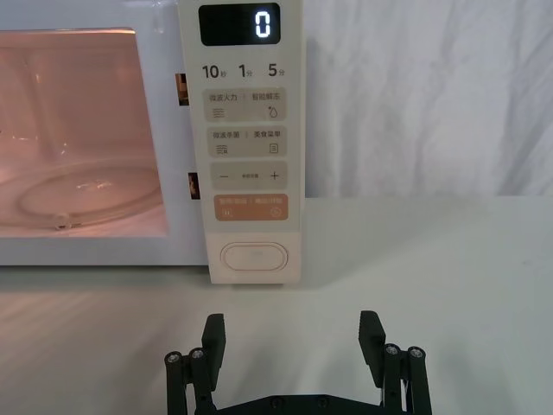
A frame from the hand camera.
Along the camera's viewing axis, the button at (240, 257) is 0.29 m out.
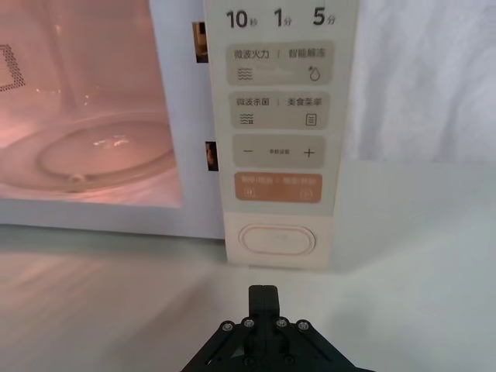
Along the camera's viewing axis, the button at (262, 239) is 0.24 m out.
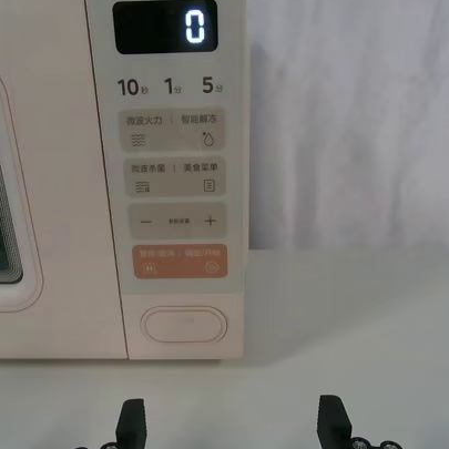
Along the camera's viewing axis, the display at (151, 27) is 0.22 m out.
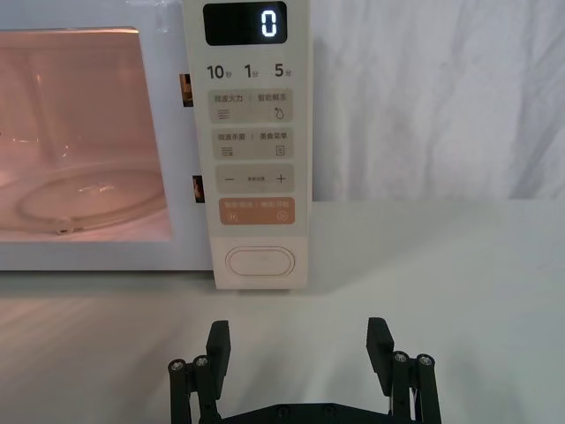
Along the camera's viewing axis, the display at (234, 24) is 0.22 m out.
